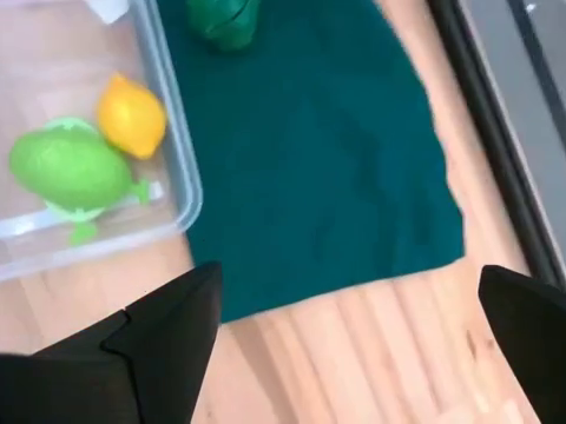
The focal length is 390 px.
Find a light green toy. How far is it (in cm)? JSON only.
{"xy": [68, 166], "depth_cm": 23.2}
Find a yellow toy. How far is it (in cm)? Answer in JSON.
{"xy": [131, 113], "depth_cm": 25.0}
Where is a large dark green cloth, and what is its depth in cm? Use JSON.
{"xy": [330, 213], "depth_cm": 31.6}
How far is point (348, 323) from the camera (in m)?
0.317
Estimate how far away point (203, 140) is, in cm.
29.6
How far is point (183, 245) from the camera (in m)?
0.290
